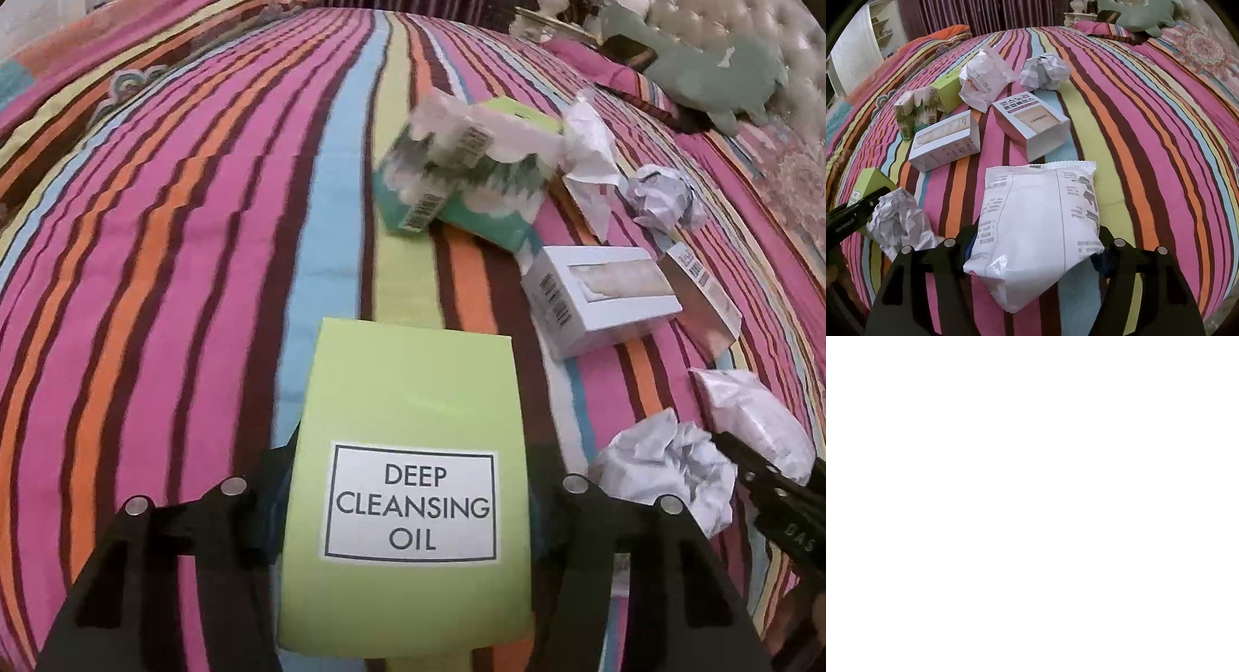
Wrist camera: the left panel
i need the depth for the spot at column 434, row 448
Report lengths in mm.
About 79 mm.

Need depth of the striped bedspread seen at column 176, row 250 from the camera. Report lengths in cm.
About 14.8 cm.

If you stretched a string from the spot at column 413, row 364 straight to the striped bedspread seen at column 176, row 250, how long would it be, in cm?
About 14.5 cm.

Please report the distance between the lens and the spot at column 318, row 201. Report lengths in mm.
About 181 mm.

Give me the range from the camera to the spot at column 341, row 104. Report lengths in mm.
About 255 mm.

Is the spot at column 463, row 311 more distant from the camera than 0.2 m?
No.

